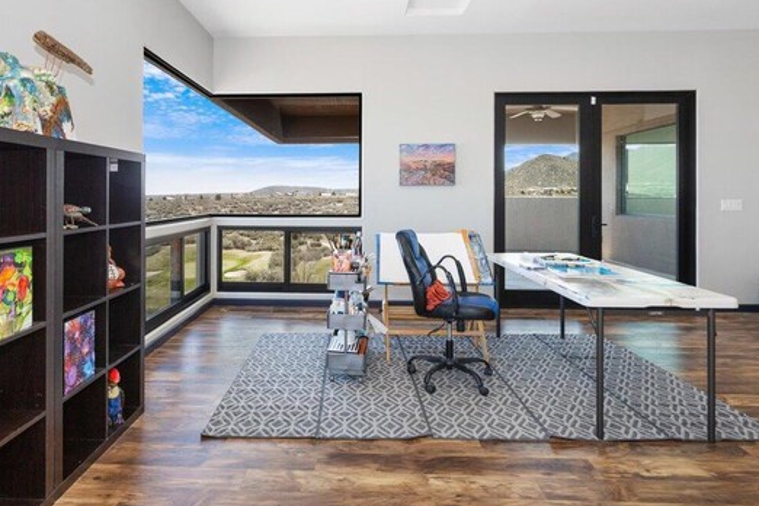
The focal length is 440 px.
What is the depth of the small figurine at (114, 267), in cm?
249.6
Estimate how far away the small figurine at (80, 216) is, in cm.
216.0
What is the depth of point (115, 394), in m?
2.482
